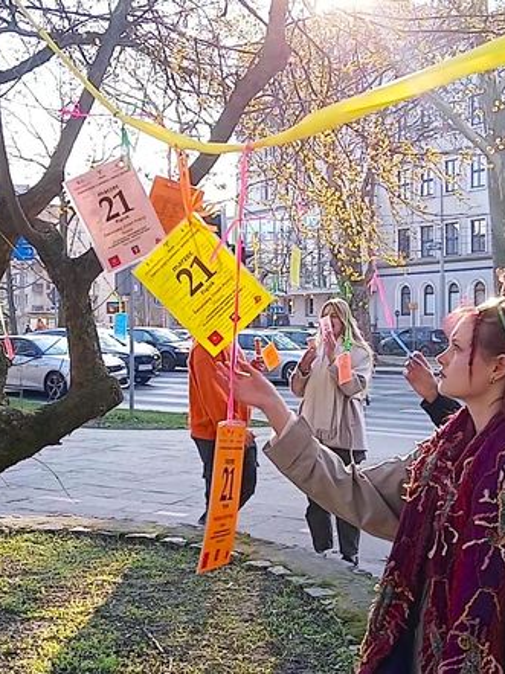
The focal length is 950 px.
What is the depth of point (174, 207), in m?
3.449
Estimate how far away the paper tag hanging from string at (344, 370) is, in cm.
625.4
